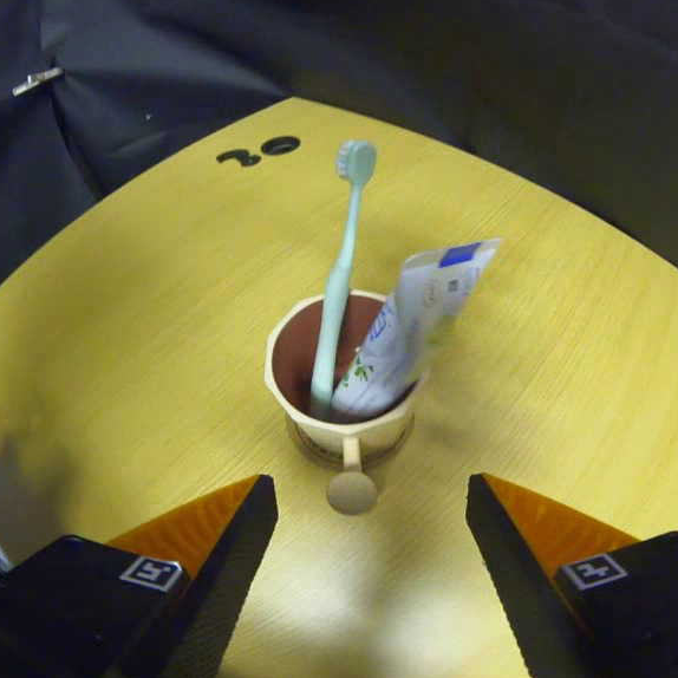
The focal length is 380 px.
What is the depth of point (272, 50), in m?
0.440
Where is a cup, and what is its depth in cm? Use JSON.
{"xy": [349, 443], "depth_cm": 15.9}
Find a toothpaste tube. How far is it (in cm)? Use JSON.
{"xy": [438, 274], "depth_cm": 12.6}
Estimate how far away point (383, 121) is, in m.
0.495
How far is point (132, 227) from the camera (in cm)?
40.4
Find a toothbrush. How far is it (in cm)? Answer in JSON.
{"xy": [359, 154], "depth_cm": 14.8}
